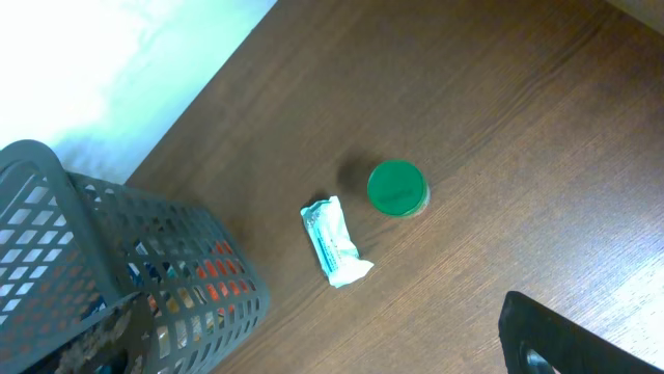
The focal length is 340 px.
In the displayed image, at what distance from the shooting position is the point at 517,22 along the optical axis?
0.445 m

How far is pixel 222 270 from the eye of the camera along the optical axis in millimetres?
446

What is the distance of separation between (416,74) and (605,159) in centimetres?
25.5

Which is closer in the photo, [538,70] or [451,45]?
[538,70]

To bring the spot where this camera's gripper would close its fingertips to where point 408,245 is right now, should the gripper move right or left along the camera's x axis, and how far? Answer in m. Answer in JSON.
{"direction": "right", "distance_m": 0.108}

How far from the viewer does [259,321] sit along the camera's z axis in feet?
1.614

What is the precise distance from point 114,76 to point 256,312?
0.404 m

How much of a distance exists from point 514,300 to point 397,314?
0.394 m

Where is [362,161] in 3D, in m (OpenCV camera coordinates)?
(0.049, -0.036, 0.496)

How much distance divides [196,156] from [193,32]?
20.6 cm

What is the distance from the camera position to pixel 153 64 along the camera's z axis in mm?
522

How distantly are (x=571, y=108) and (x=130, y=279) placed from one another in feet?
1.683

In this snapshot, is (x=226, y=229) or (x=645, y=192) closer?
(x=645, y=192)

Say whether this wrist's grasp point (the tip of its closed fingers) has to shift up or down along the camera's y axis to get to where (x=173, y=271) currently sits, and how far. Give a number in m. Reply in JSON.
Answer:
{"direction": "down", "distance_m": 0.061}

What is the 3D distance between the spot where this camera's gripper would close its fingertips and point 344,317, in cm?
41.1

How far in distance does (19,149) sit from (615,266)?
638mm

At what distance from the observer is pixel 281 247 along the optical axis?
525mm

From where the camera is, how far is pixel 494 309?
41.3 cm

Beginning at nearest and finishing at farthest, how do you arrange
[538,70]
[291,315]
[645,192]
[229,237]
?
[645,192] < [538,70] < [291,315] < [229,237]

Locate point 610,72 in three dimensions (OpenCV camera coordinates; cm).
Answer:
(33.9, -13.6, 40.1)

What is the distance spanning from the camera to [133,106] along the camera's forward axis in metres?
0.553

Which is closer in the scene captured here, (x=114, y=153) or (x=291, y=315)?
(x=291, y=315)

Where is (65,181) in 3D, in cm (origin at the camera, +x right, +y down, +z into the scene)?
(-23.7, -0.4, 30.1)

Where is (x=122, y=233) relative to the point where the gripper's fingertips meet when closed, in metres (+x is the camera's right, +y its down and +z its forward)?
(-0.206, 0.013, 0.240)

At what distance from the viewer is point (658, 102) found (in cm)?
38.1

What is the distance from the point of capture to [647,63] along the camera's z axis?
38.9 centimetres

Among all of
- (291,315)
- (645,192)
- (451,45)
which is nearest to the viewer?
(645,192)
